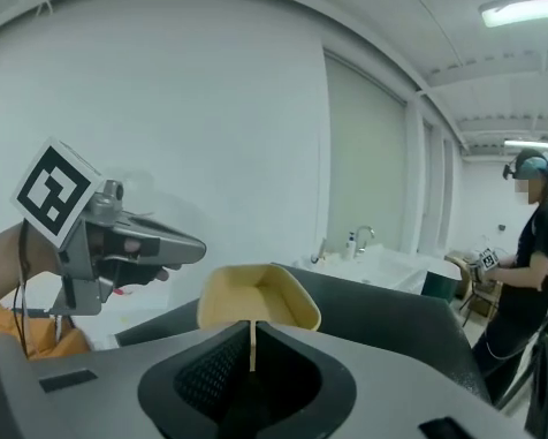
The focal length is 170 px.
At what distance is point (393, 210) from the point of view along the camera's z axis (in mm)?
1824

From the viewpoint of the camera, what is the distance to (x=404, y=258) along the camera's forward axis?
4.249ft

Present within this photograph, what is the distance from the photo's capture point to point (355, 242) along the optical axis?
116.4 cm

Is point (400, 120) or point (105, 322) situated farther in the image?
point (400, 120)

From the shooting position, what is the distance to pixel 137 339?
0.133m

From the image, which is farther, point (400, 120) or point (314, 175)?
point (400, 120)

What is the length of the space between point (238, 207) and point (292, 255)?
0.451 m

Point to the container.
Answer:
[258,293]

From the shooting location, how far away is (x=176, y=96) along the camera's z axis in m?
0.669

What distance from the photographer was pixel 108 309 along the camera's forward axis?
1.302 ft

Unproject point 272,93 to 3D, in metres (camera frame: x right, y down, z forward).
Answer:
(0.002, -0.708, 0.878)

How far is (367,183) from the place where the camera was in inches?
59.89

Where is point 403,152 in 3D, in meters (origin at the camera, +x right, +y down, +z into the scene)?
(1.596, -0.839, 1.858)

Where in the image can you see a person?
[530,263]

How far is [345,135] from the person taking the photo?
1.327 m

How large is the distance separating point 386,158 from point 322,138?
1.063 meters

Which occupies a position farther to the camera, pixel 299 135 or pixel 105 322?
pixel 299 135

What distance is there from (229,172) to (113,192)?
0.719m

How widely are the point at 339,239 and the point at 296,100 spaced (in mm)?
1051
